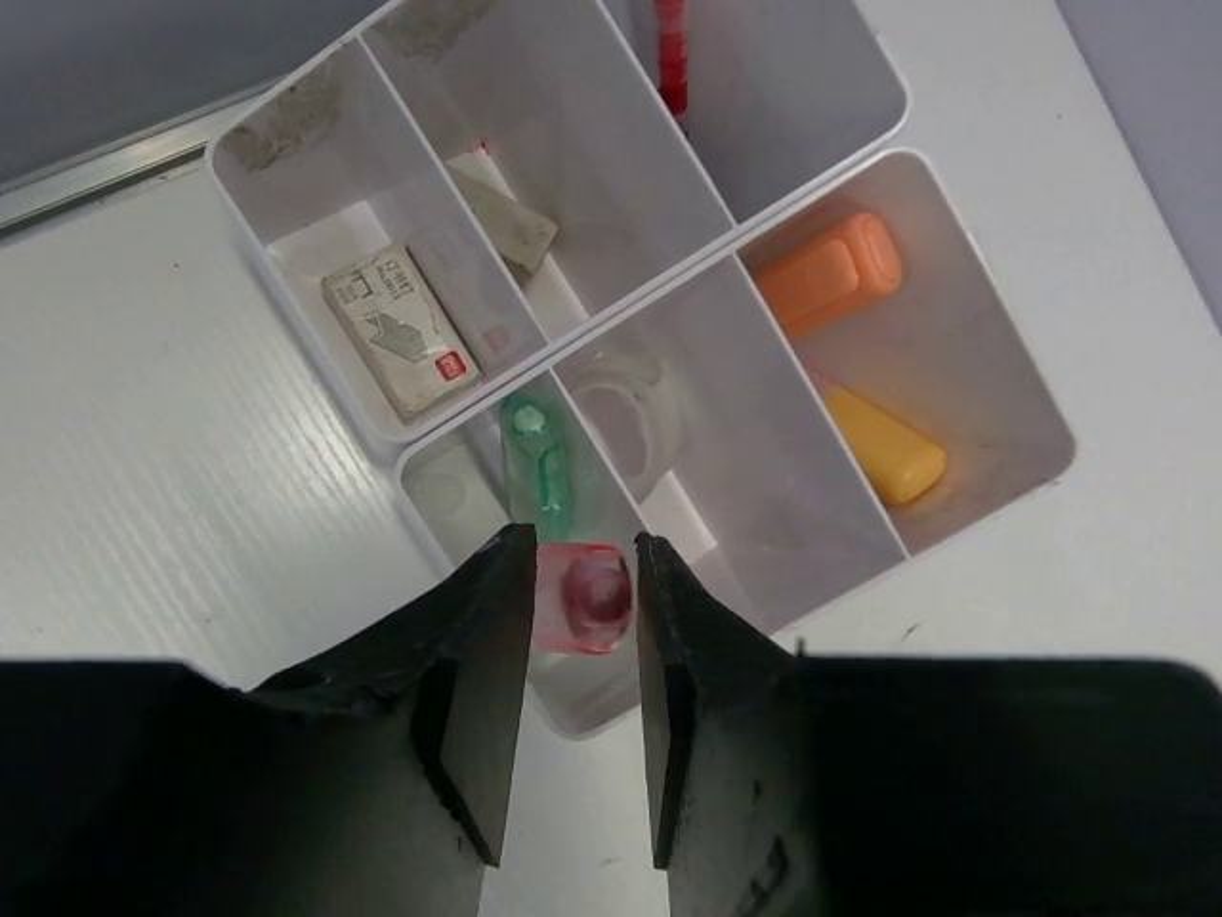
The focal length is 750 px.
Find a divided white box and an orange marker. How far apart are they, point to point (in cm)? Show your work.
Divided white box: at (531, 90), depth ≈ 22.5 cm
Orange marker: at (846, 268), depth ≈ 19.6 cm
Gap across the image ≈ 10.5 cm
Depth gap = 22.5 − 19.6 = 2.9 cm
Distance = √(gap across the image² + depth gap²) = √(10.5² + 2.9²) = 10.9 cm
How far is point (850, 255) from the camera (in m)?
0.195
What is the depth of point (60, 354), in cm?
23.8
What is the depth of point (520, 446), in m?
0.207
